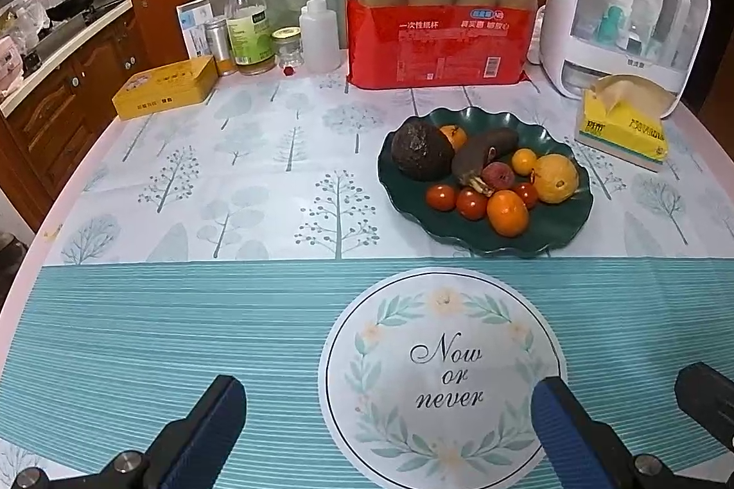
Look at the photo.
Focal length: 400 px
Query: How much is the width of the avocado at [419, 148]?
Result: About 70 mm, judging by the image.
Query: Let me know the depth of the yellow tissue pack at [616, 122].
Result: The depth is 433 mm.
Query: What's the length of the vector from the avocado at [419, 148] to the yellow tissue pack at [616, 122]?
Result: Looks like 289 mm.
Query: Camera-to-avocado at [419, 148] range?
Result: Estimated at 382 mm.
